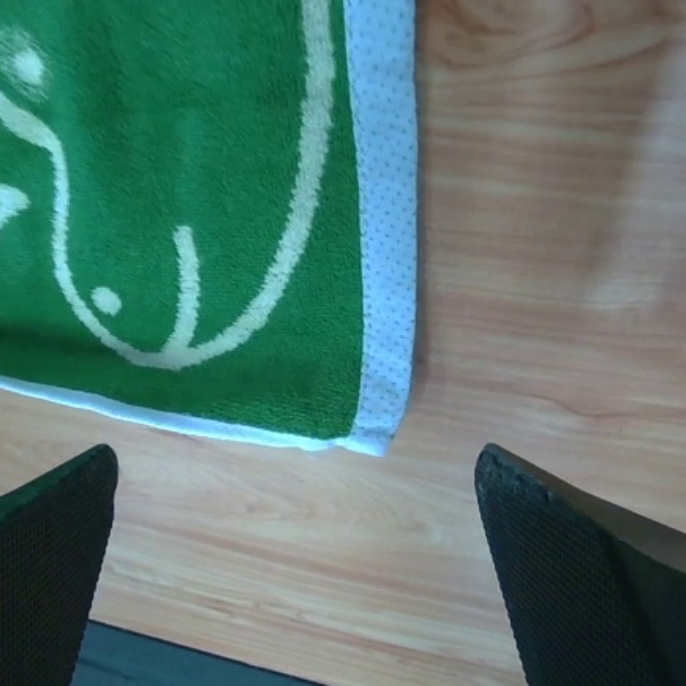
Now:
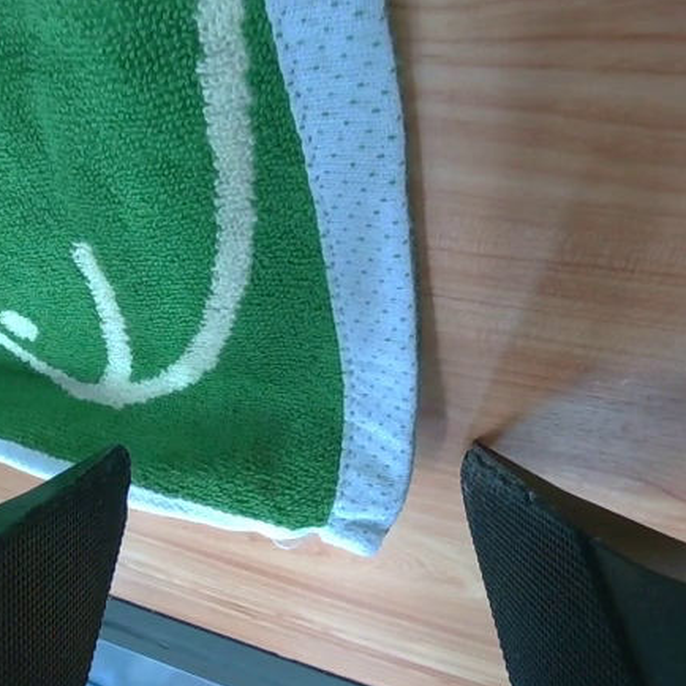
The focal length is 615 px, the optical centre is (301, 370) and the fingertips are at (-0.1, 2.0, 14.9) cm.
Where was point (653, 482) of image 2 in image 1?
[558, 400]
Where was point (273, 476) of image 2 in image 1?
[311, 398]
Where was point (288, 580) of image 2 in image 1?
[272, 556]
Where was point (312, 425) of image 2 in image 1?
[337, 361]
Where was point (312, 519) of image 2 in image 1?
[339, 429]
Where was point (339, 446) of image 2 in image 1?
[359, 372]
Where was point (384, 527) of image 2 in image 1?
[391, 432]
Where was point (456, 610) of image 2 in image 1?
[417, 562]
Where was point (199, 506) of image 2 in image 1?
[253, 428]
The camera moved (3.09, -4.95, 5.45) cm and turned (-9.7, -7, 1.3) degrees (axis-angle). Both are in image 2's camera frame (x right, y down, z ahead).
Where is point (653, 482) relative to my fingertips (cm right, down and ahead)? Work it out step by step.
Same point in image 1: (558, 400)
Lens distortion: small
With the camera's turn undone = (558, 400) rotated by (9.7, 7, -1.3) degrees = (653, 287)
Shift in y = 287 - 482 = -195 px
Pixels from centre = 287 - 370 = -83 px
Depth = (focal length * move down - pixels from centre * move ahead) / shift = (615 * (-4.95) - (-83) * 5.45) / (-195) = (-3044.25 - (-452.35)) / (-195) = -2591.9 / (-195) = 13.3 cm
Right of the camera = (x - centre x) * depth / focal length = (653 - 301) * 13.3 / 615 = 7.6 cm
Down from the camera = (y - centre y) * depth / focal length = (482 - 370) * 13.3 / 615 = 2.4 cm
From the fingertips = (right, down, depth) - fingertips = (7.6, 2.4, 13.3) - (-0.1, 2.0, 14.9) = (7.7, 0.4, -1.6) cm
Between the fingers? no
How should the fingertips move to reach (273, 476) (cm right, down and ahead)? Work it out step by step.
Same point in image 1: (311, 398)
Lens distortion: small
With the camera's turn undone = (311, 398) rotated by (9.7, 7, -1.3) degrees = (387, 292)
Shift in y = 292 - 476 = -184 px
Pixels from centre = 292 - 370 = -78 px
Depth = (focal length * move down - pixels from centre * move ahead) / shift = (615 * (-4.95) - (-78) * 5.45) / (-184) = (-3044.25 - (-425.1)) / (-184) = -2619.15 / (-184) = 14.2 cm
Right of the camera = (x - centre x) * depth / focal length = (273 - 301) * 14.2 / 615 = -0.6 cm
Down from the camera = (y - centre y) * depth / focal length = (476 - 370) * 14.2 / 615 = 2.4 cm
From the fingertips = (right, down, depth) - fingertips = (-0.6, 2.4, 14.2) - (-0.1, 2.0, 14.9) = (-0.5, 0.4, -0.7) cm
Between the fingers? yes
